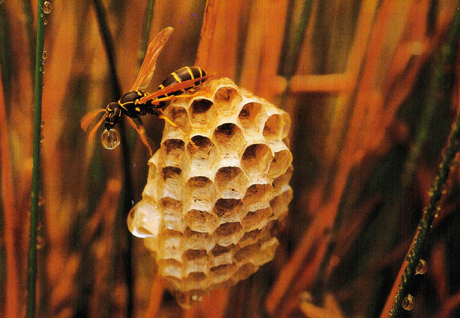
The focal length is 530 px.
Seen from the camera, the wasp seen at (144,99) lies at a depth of 3 in.
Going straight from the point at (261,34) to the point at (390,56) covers 1 in.
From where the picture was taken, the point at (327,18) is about 4 in away.
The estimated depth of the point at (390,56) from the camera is 4 in.
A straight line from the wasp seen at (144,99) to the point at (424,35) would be 2 in long.
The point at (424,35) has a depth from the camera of 4 in.
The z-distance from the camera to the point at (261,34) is 4 in.
